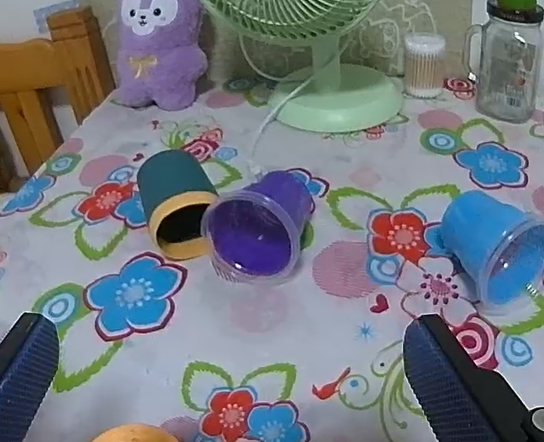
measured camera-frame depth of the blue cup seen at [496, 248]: 29.6 cm
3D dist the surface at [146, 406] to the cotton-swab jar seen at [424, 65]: 51.5 cm
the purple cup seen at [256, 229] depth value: 42.3 cm
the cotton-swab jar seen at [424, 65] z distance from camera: 58.3 cm
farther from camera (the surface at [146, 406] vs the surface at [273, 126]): the surface at [273, 126]
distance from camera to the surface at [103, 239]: 44.1 cm
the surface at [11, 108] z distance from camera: 77.9 cm
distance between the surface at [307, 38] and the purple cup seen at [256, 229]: 21.8 cm
